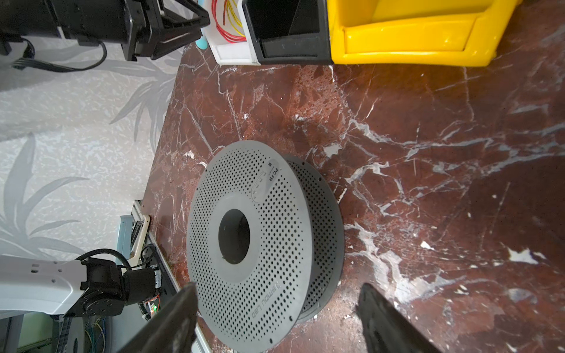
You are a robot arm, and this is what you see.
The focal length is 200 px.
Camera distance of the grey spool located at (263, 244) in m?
I'd estimate 0.187 metres.
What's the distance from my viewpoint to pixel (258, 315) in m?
Around 0.179 metres.
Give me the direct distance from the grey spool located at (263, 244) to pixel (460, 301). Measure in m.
Around 0.155 metres.
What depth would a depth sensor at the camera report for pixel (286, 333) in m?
Its depth is about 0.158 metres.
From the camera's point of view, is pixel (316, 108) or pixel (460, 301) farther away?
Looks like pixel (316, 108).
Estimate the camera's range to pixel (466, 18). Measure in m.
0.129 metres, roughly.
